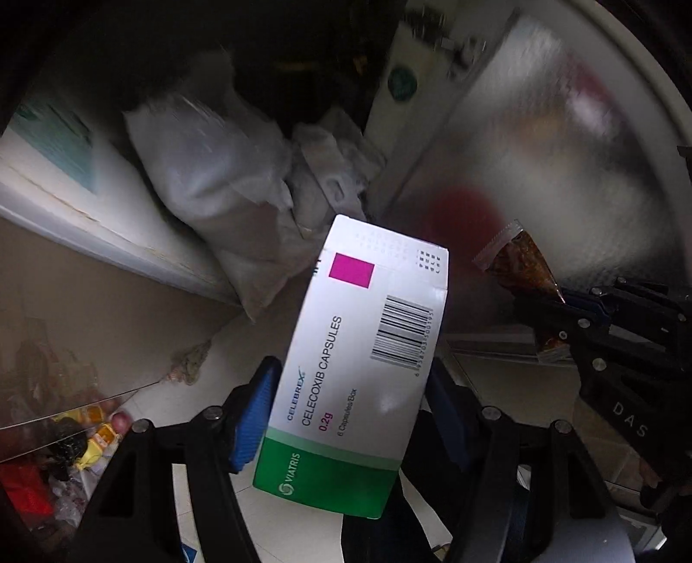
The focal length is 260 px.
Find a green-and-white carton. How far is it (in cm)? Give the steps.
Position in the image: (344, 411)
Endpoints: (289, 350), (424, 389)
Size in pixels = √((424 − 289)² + (389 − 350)²) = 141 px
True size ≈ 5.4 cm
Depth = focal length × true size / size in pixels = 260 × 5.4 / 141 = 10.0 cm
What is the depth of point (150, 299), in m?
0.269
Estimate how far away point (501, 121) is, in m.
0.181
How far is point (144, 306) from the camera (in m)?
0.263
